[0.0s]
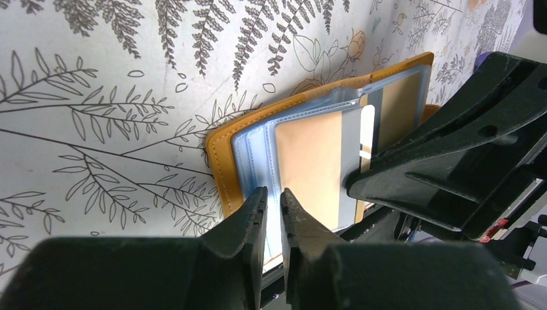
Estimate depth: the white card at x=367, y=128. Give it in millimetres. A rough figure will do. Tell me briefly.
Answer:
Around 156 millimetres.
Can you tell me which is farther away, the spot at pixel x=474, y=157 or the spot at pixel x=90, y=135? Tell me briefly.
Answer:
The more distant is the spot at pixel x=474, y=157.
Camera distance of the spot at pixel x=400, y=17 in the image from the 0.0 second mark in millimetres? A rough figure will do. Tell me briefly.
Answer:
Looks like 205 millimetres.
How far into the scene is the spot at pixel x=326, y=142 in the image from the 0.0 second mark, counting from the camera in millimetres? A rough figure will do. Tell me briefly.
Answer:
It's about 148 millimetres away.
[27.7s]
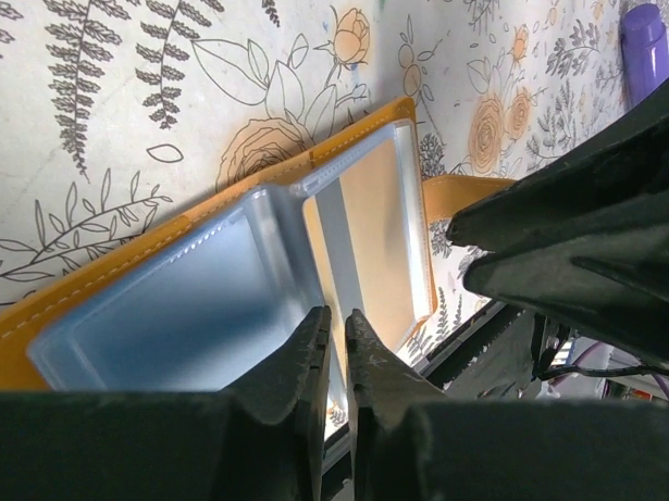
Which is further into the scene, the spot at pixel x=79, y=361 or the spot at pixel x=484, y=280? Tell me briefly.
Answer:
The spot at pixel x=484, y=280 is further.
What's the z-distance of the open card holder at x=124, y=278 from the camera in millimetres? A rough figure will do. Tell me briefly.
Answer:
Depth: 111 millimetres.
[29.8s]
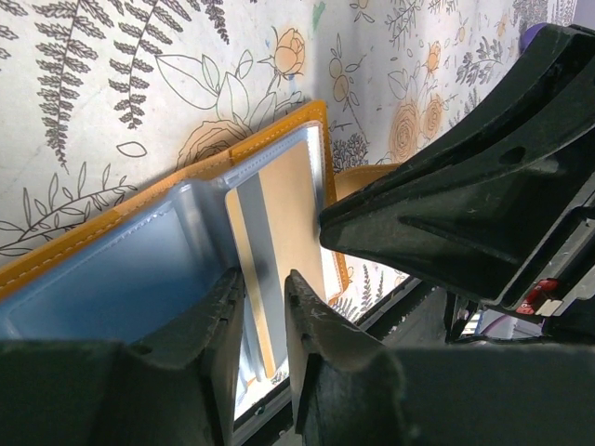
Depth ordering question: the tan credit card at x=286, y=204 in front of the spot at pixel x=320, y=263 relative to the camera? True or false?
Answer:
true
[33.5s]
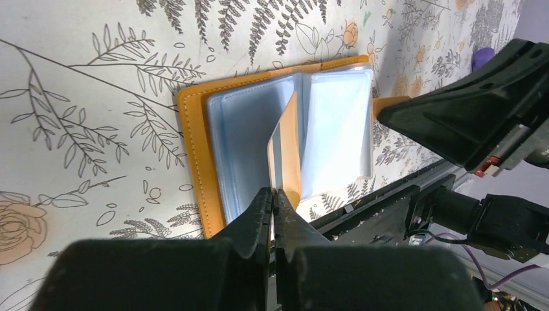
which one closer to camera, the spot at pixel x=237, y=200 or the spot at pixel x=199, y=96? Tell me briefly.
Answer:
The spot at pixel x=199, y=96 sits closer.
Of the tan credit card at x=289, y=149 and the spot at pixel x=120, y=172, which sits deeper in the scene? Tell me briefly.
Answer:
It's the tan credit card at x=289, y=149.
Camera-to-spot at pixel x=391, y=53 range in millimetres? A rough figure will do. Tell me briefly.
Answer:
I'd estimate 256 millimetres.
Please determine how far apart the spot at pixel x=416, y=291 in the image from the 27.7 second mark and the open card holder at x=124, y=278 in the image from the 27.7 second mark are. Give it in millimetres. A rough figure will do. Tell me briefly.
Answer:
Approximately 131 millimetres.
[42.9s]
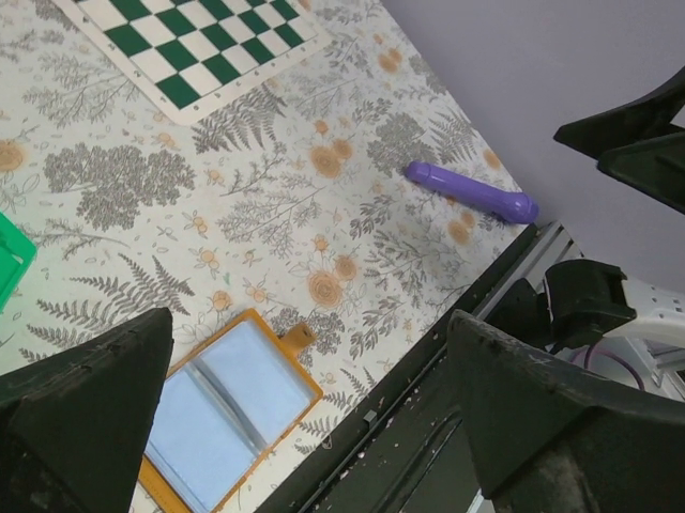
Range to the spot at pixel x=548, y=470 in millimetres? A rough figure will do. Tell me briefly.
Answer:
I'd say 86 millimetres.
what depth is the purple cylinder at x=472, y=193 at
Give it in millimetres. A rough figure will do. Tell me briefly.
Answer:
I'd say 671 millimetres.
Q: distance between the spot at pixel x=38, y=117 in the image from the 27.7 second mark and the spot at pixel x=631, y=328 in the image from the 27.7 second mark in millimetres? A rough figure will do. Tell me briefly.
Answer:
It's about 180 millimetres.
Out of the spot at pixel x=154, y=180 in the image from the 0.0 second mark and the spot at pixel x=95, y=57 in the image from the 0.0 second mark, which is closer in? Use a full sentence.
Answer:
I'd say the spot at pixel x=95, y=57 in the image from the 0.0 second mark.
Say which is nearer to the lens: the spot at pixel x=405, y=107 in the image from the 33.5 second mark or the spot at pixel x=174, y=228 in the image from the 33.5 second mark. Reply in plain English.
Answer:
the spot at pixel x=174, y=228 in the image from the 33.5 second mark
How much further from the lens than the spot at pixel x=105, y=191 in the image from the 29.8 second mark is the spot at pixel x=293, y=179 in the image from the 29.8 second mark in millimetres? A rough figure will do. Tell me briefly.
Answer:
47 millimetres farther.
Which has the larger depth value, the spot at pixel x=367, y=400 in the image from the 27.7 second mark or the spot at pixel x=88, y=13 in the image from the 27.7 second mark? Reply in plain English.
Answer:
Farther: the spot at pixel x=88, y=13 in the image from the 27.7 second mark
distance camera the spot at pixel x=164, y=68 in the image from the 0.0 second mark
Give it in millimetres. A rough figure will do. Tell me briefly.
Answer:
I'd estimate 98 millimetres.
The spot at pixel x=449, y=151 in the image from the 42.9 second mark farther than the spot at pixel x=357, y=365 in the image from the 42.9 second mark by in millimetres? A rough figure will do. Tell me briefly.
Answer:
Looks like 273 millimetres.
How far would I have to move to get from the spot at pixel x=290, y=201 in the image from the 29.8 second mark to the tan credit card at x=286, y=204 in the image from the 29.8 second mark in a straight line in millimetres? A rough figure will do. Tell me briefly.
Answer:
Close to 3 millimetres.
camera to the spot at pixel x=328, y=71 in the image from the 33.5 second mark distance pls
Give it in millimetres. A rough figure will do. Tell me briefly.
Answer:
That's 190 millimetres.
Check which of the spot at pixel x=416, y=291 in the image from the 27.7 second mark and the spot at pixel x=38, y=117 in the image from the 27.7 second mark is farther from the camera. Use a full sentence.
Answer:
The spot at pixel x=416, y=291 in the image from the 27.7 second mark is the farther one.
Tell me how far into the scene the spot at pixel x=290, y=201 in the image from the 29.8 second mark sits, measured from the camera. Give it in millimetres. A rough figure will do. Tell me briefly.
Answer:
158 millimetres.
